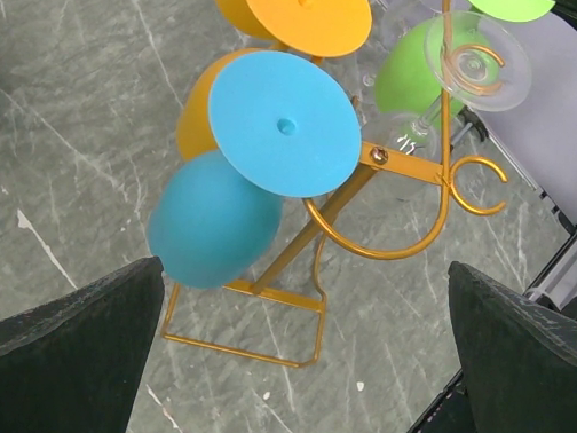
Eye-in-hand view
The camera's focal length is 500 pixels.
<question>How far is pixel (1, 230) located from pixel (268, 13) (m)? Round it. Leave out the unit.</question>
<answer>0.38</answer>
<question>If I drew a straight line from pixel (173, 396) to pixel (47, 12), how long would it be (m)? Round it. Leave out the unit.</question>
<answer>0.46</answer>
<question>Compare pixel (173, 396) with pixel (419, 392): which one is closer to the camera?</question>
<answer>pixel (173, 396)</answer>
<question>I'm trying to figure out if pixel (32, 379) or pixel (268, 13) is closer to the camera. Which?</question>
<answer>pixel (32, 379)</answer>
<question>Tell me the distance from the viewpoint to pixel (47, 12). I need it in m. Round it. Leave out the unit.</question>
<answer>0.60</answer>
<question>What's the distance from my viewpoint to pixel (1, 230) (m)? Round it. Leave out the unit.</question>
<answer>0.49</answer>
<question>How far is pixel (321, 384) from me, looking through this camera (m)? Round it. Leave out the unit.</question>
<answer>0.53</answer>
